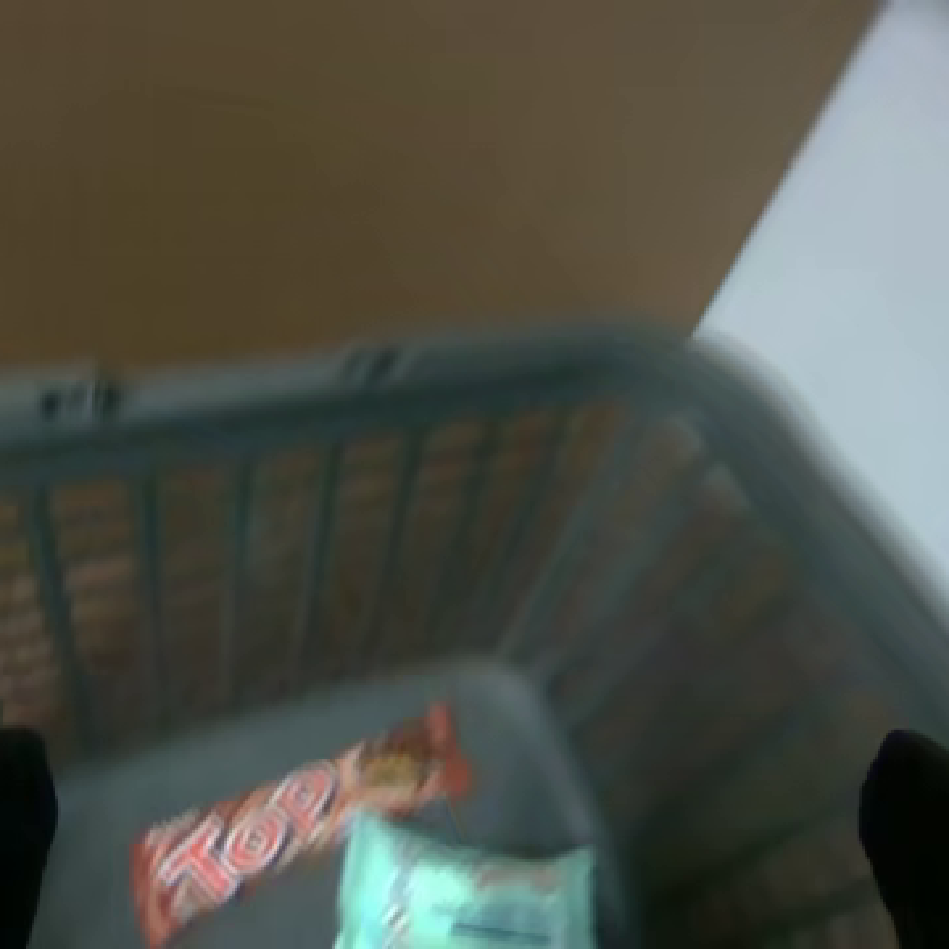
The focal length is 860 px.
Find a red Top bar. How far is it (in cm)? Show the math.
Position in the image: (304, 818)
Edge pixels: (135, 898), (457, 733)
Apparent size = sqrt((457 - 135)^2 + (898 - 733)^2) = 362 px
Physical size ≈ 18.2 cm
Distance = focal length * physical size / apparent size = 860 * 18.2 / 362 = 43.2 cm
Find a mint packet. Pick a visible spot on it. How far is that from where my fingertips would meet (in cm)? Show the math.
Where the fingertips would meet: pixel (443, 778), depth ≈ 9.5 cm
Mint packet: pixel (460, 892), depth ≈ 41.9 cm
Ahead = object depth - fingertip depth = 41.9 - 9.5 = 32.4 cm
Right of the fingertips ≈ 0.5 cm
Down from the fingertips ≈ 17.1 cm
Total distance = sqrt(ahead^2 + right^2 + down^2) = sqrt(32.4^2 + 0.5^2 + 17.1^2) = 36.6 cm
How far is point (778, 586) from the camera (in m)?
0.350
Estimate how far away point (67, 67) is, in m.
0.321
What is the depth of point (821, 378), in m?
0.592
